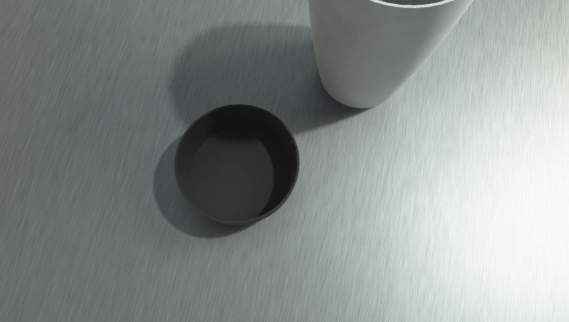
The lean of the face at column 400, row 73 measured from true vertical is 7 degrees.
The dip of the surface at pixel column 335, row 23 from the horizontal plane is 86 degrees.
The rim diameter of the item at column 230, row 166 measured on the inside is 2.6 inches.
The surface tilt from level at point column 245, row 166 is 0 degrees.
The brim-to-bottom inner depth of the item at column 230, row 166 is 0.8 inches.
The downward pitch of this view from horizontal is 72 degrees.
